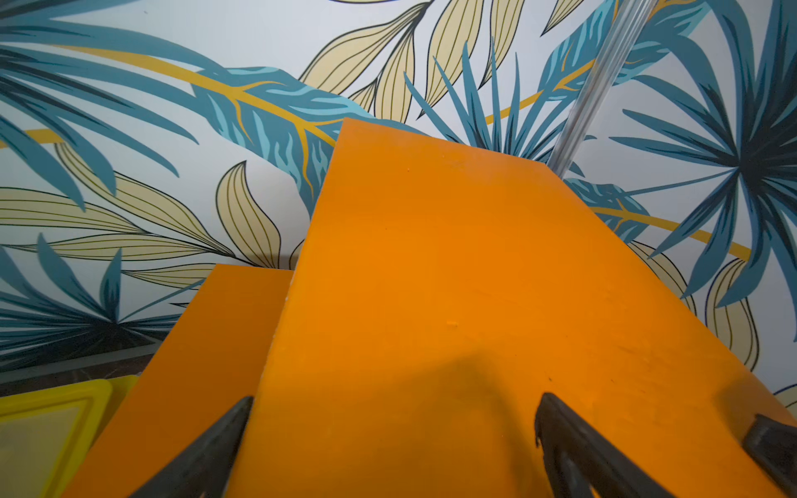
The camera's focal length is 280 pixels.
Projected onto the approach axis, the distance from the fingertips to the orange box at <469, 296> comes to 5.4 cm.
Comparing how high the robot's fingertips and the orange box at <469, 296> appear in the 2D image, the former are lower.
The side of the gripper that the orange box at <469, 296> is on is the right.
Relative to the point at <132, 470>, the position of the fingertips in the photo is higher.
